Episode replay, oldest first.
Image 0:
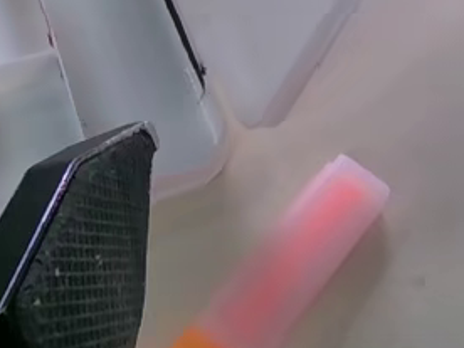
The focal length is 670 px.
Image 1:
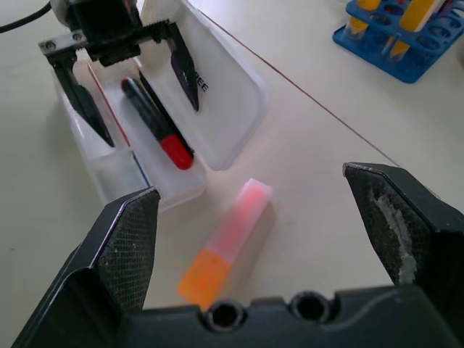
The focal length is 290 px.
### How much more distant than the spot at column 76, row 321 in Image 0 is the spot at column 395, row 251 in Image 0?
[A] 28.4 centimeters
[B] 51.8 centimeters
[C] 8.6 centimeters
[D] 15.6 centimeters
D

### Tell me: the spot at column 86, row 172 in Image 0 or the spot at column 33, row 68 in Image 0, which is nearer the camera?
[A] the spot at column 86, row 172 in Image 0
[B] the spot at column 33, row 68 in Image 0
A

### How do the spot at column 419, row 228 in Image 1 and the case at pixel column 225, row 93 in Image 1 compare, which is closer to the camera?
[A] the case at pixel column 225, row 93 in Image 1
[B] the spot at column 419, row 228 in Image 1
B

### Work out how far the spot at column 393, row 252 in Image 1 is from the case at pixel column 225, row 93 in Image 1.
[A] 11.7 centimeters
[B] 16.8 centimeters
B

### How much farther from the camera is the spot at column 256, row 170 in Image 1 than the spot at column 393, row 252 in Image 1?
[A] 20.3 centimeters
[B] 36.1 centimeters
A

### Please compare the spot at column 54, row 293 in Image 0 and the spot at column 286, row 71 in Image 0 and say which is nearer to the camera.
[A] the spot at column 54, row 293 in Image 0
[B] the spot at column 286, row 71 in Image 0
A

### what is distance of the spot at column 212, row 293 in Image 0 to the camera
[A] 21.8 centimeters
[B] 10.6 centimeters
A

